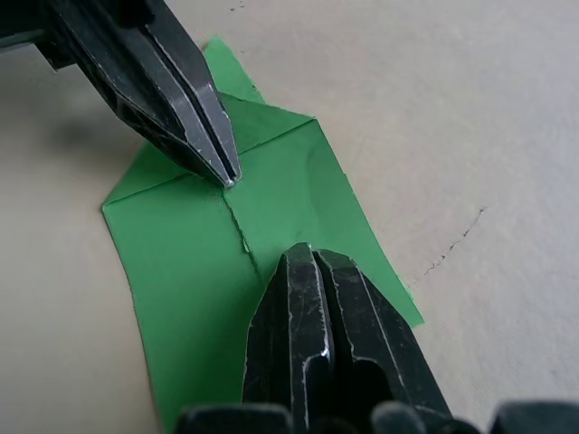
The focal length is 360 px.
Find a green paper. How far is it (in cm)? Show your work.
Pixel: (200, 248)
Endpoints: (124, 265), (340, 170)
Apparent size = sqrt((340 - 124)^2 + (265 - 170)^2) = 236 px
Physical size: about 7.5 cm
Depth = focal length * physical size / apparent size = 360 * 7.5 / 236 = 11.4 cm
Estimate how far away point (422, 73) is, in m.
0.143
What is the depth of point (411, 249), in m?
0.108
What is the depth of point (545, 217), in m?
0.110
